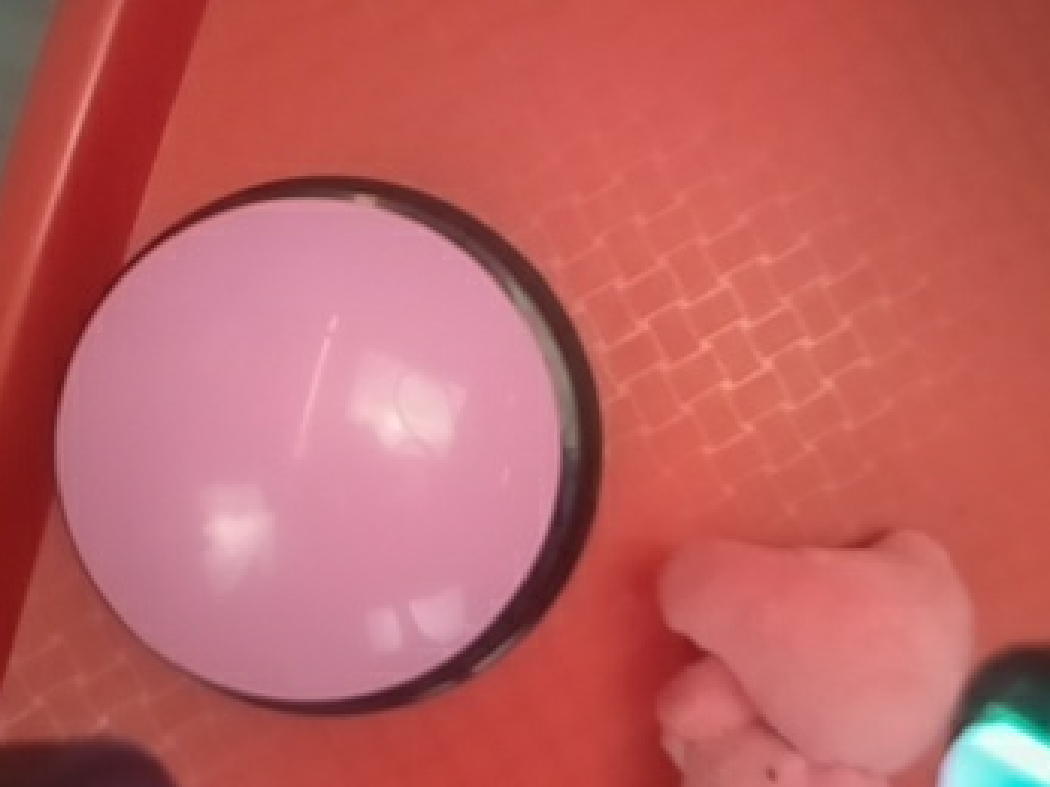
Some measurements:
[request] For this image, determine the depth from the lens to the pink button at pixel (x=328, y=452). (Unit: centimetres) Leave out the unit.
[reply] 14
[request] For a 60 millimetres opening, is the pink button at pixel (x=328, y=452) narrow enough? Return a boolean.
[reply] false
